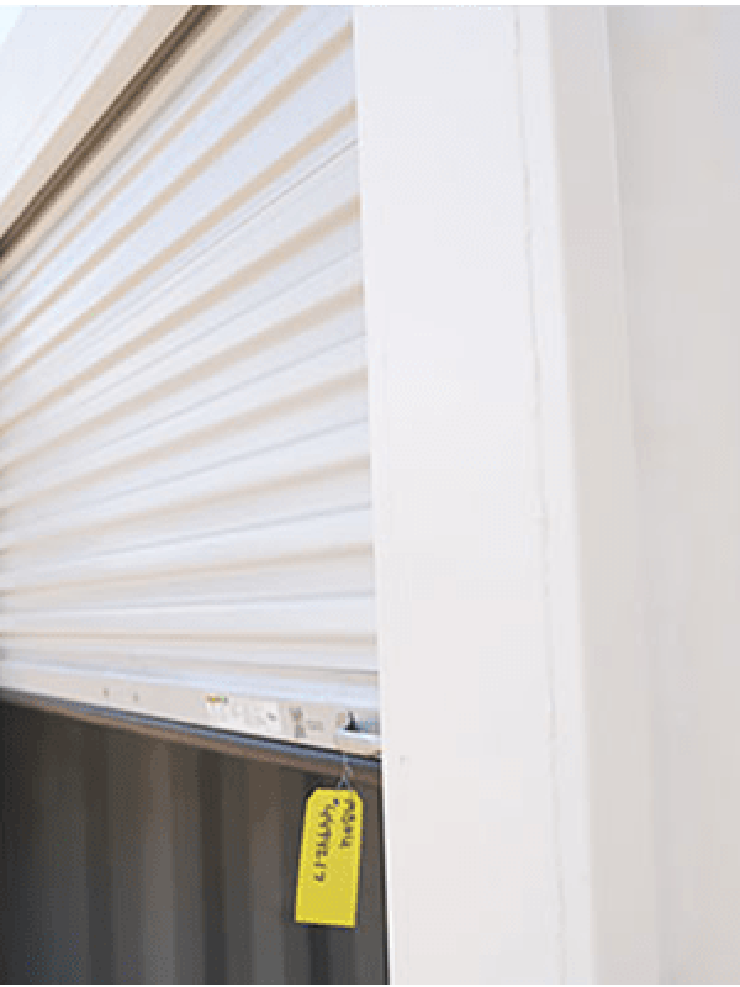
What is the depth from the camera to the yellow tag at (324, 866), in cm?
138.5
